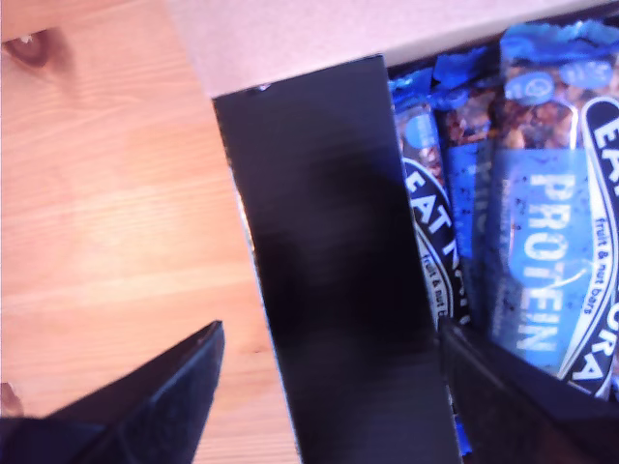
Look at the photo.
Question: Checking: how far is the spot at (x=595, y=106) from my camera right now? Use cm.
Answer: Around 11.8 cm

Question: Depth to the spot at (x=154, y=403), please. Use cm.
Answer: Around 9.0 cm

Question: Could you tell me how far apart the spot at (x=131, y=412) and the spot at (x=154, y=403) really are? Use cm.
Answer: Around 0.8 cm

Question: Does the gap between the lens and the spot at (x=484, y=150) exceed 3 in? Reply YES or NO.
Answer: YES

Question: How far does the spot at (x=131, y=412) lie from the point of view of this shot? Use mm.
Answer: Around 82 mm

